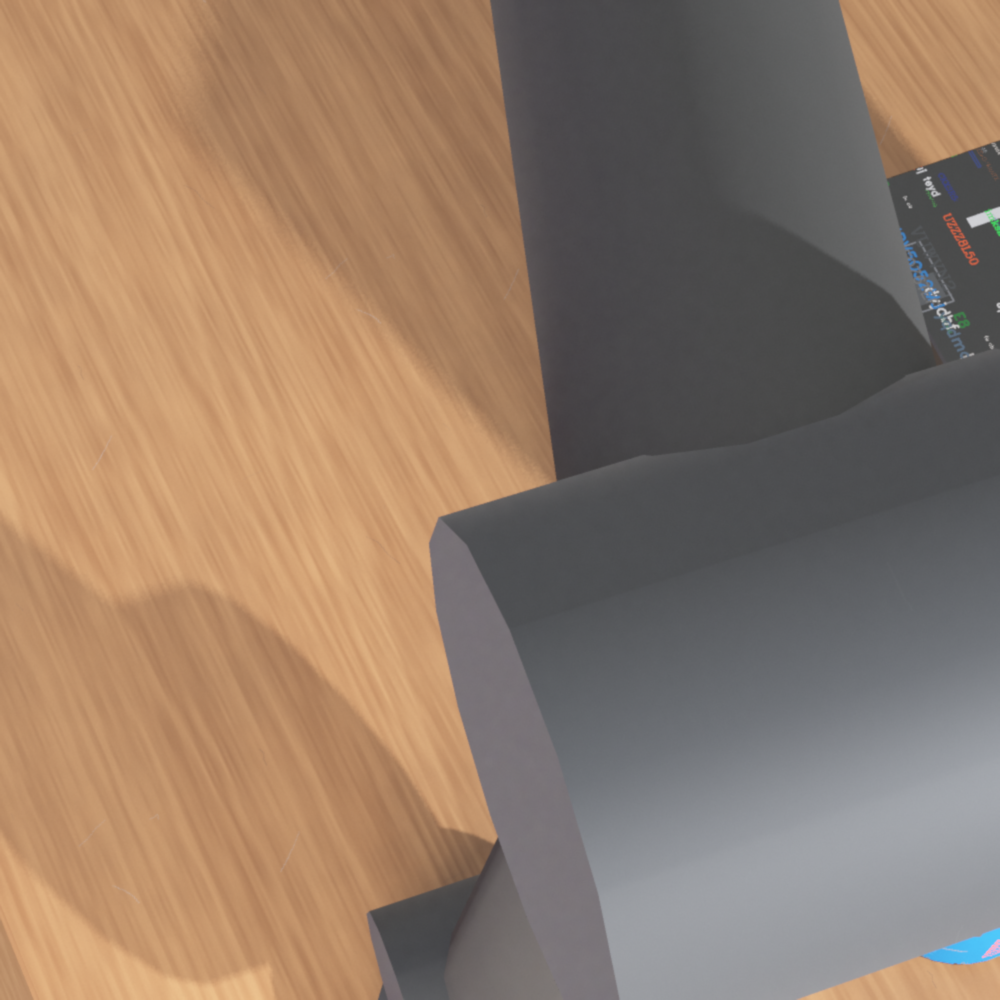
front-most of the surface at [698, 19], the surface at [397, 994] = surface at [698, 19]
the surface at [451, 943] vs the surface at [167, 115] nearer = surface at [451, 943]
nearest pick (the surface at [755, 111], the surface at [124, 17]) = surface at [755, 111]
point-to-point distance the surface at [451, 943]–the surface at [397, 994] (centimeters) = 3.5
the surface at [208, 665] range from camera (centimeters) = 85.9
